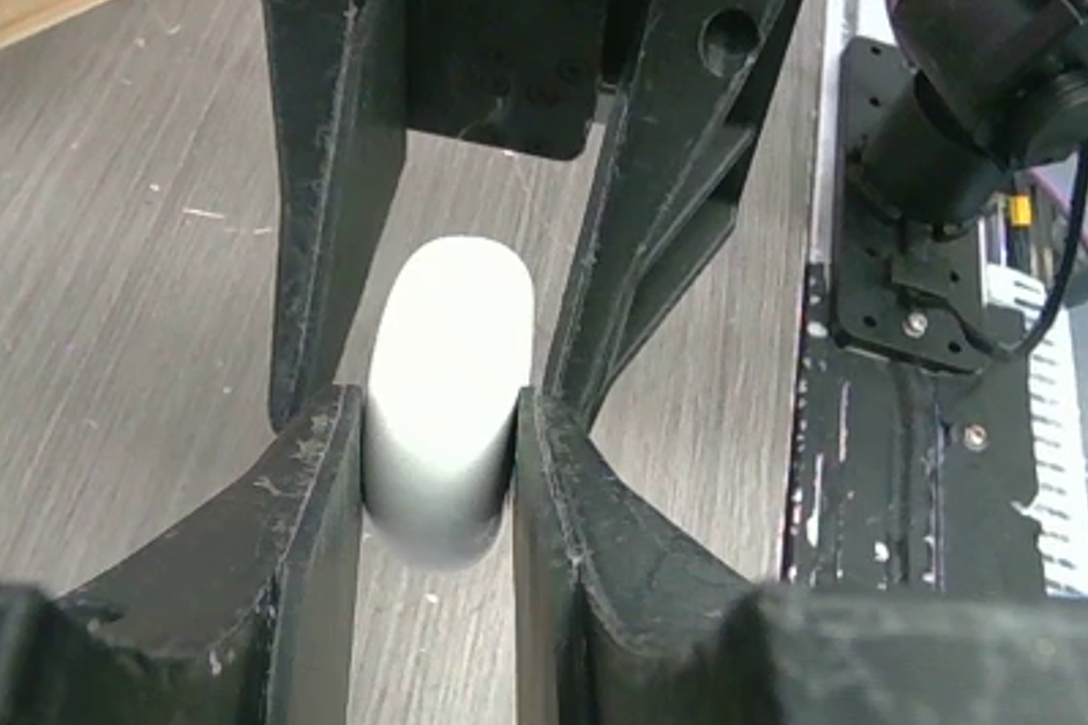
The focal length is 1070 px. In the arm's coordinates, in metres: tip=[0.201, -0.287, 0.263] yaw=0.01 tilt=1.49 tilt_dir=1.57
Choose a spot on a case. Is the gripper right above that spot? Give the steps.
Case: at (448, 396)
Spot straight below the gripper: (426, 412)
Error right in the picture ≈ 0.001 m
Error up in the picture ≈ -0.005 m
Picture right, in the arm's axes = (cos(yaw), sin(yaw)) = (cos(0.01), sin(0.01)) = (1.000, 0.010)
Picture up, in the arm's axes = (-sin(yaw), cos(yaw)) = (-0.010, 1.000)
Move = error right × picture right + error up × picture up = 0.001 × (1.000, 0.010) + (-0.005) × (-0.010, 1.000) = (0.001, -0.005) m
Goal = tip + move = (0.201, -0.287) + (0.001, -0.005) = (0.202, -0.292) m
Distance to move = √(0.001² + (-0.005)²) = 0.005 m
Lined up (within 0.02 m)? 0.005 < 0.02, so yes
